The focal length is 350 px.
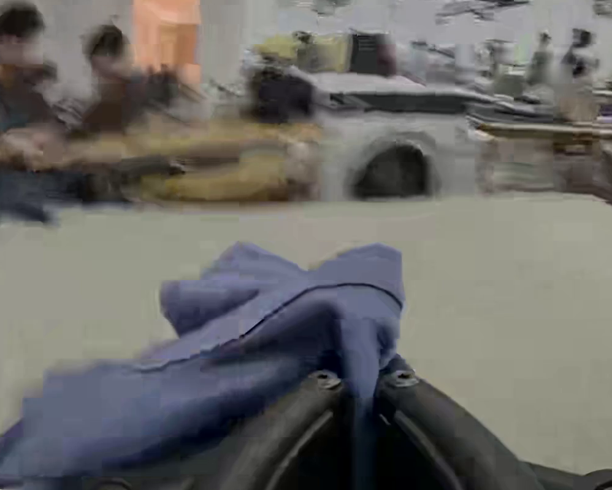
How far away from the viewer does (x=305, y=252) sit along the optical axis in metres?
0.751

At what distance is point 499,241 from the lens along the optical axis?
0.749m

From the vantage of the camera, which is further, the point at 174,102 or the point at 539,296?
the point at 174,102

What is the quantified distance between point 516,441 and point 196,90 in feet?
4.074

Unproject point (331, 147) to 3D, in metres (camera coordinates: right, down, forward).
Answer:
(0.083, -0.330, 1.156)

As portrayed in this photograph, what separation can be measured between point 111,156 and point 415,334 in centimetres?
97.0

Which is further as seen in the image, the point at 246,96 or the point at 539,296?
the point at 246,96

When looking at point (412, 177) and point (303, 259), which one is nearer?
point (303, 259)

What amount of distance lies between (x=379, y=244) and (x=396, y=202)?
250 mm

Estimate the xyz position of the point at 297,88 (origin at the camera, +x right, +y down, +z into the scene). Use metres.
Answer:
(-0.038, -0.512, 1.078)

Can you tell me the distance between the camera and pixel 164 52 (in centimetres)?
503.8

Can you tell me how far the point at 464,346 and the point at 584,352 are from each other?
0.208m

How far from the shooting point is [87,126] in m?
0.986

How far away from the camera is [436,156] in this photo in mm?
1201

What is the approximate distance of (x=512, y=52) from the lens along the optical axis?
4855 mm

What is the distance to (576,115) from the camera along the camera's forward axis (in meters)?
1.121

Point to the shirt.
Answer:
(276,334)

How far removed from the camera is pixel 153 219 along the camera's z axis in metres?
0.906
